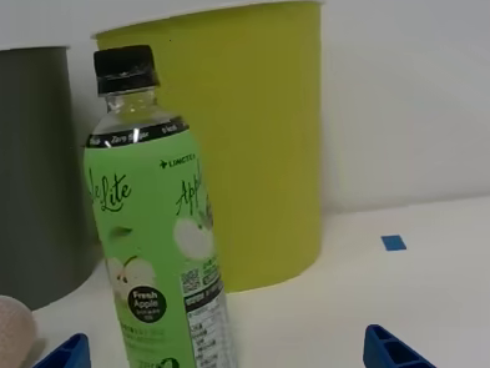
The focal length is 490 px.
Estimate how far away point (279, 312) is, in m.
0.383
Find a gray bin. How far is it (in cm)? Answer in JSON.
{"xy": [8, 193], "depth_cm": 41.0}
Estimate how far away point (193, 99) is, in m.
0.365
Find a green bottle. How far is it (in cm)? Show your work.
Pixel: (151, 207)
Endpoints: (102, 245), (211, 221)
Span in pixels = sqrt((211 - 102)^2 + (245 - 221)^2) = 112 px
Actual span ≈ 5.8 cm
Distance = focal length * actual span / span in pixels = 490 * 5.8 / 112 = 25.4 cm
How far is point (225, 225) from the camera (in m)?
0.404
